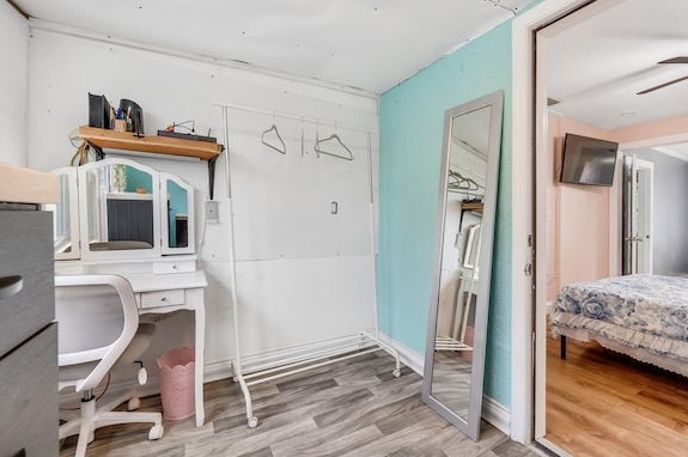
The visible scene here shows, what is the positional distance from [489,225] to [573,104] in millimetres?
2274

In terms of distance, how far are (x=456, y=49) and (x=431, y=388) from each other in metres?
2.12

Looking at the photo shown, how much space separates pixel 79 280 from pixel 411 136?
211 centimetres

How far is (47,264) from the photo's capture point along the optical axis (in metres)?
0.61

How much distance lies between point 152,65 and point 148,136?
581 millimetres

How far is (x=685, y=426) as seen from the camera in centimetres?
173

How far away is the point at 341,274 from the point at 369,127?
130 cm

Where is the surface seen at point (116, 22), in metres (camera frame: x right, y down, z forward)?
(-1.27, -1.16, 1.77)

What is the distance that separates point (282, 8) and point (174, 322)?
199cm

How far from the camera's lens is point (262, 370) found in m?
2.38

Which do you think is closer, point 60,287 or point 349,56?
point 60,287

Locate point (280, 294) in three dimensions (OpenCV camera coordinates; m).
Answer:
(-0.48, 0.50, 2.46)

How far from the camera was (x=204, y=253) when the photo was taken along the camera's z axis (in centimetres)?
220

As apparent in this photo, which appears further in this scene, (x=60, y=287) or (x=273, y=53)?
(x=273, y=53)

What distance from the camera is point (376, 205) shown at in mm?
2802

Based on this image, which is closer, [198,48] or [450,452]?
[450,452]

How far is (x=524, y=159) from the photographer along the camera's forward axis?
1.55 metres

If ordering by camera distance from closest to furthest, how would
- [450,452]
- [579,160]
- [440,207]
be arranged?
[450,452]
[440,207]
[579,160]

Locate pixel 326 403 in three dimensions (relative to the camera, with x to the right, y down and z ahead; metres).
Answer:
(-0.11, 1.08, 1.99)

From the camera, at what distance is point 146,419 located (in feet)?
5.64

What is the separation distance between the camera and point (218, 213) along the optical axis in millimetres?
2222

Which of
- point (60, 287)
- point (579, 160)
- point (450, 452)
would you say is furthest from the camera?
point (579, 160)

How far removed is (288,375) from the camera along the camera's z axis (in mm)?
2309
